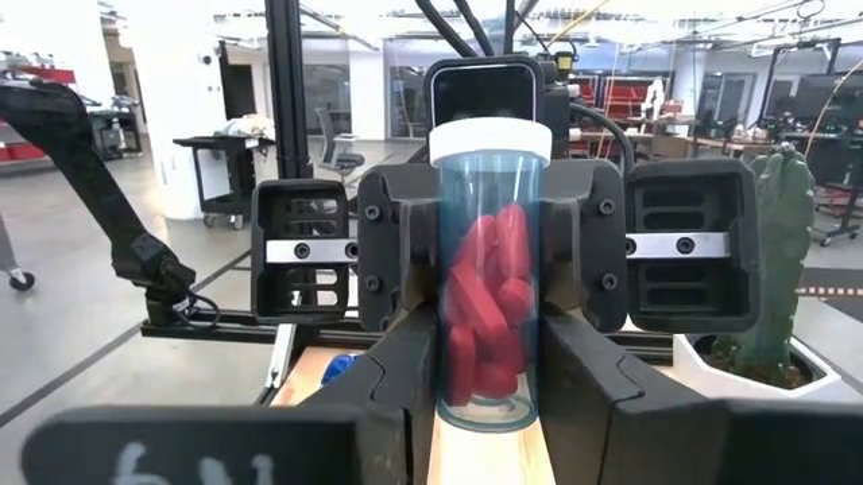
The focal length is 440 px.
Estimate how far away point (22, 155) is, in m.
4.821
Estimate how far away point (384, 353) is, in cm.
7.6
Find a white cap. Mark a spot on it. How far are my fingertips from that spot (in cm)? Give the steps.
Where the fingertips would meet: at (479, 321), depth ≈ 10.9 cm
White cap: at (468, 135), depth ≈ 9.3 cm
Ahead = object depth - fingertip depth = 9.3 - 10.9 = -1.6 cm
Right of the fingertips ≈ -0.4 cm
Down from the fingertips ≈ -4.2 cm
Total distance = √(ahead² + right² + down²) = √((-1.6)² + (-0.4)² + (-4.2)²) = 4.5 cm
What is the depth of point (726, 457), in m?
0.041
